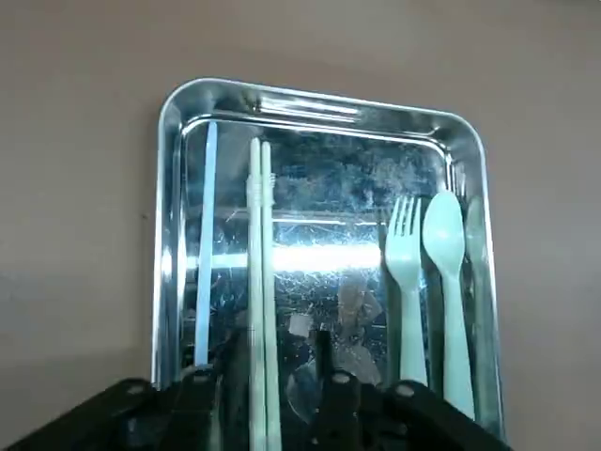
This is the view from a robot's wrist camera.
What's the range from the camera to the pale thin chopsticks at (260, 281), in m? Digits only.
0.20
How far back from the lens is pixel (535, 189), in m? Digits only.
0.28
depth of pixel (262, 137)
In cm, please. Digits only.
22
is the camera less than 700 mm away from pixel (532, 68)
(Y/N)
Y
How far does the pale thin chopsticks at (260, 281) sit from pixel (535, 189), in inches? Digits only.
9
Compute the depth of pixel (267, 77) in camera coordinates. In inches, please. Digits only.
9
